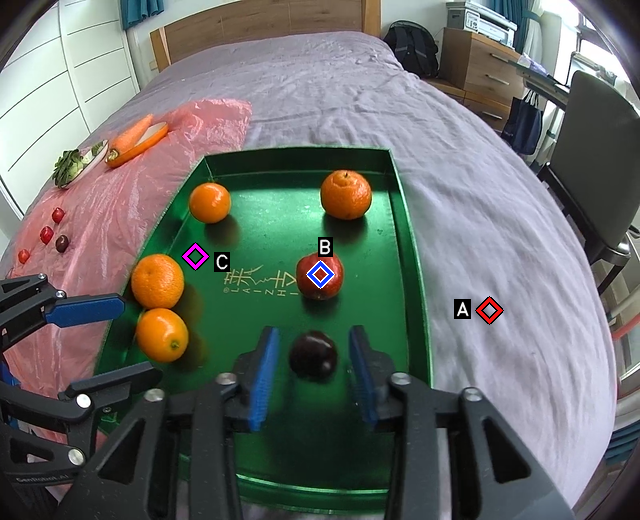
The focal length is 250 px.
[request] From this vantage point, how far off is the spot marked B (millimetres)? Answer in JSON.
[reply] {"answer_mm": 153}
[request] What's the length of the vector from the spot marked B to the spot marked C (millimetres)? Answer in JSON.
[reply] {"answer_mm": 121}
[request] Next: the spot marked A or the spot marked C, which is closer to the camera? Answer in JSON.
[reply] {"answer": "spot marked A"}
